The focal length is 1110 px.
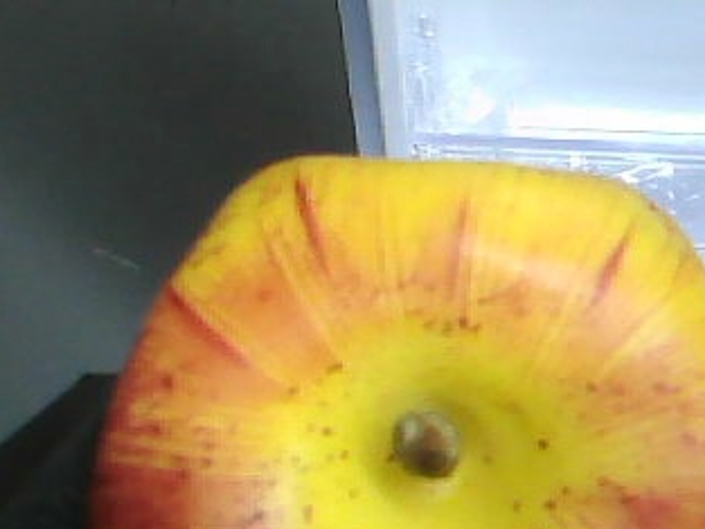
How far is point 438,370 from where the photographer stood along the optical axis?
0.10m

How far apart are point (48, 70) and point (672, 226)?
1457 millimetres

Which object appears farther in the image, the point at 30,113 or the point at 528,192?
the point at 30,113

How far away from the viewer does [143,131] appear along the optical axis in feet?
4.73

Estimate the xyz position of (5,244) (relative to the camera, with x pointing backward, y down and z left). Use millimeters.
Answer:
(-1360, -26, 408)

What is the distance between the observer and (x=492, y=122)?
0.59 metres

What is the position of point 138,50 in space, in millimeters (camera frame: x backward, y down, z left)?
(-1500, -288, 285)

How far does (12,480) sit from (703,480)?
58 millimetres

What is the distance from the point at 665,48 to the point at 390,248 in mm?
500

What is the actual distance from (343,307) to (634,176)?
464 millimetres

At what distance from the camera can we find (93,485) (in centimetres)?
9.6

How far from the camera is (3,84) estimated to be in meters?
1.44

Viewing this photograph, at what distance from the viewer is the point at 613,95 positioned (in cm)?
59.7

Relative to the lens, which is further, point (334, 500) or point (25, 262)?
point (25, 262)

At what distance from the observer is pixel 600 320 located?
9.8 cm

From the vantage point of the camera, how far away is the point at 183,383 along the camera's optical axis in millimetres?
97

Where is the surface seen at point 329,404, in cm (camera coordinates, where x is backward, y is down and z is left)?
(-9.7, 1.2, 0.2)

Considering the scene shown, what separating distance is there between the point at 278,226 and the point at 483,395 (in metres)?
0.03

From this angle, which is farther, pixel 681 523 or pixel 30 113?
pixel 30 113

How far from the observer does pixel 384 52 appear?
0.54 metres
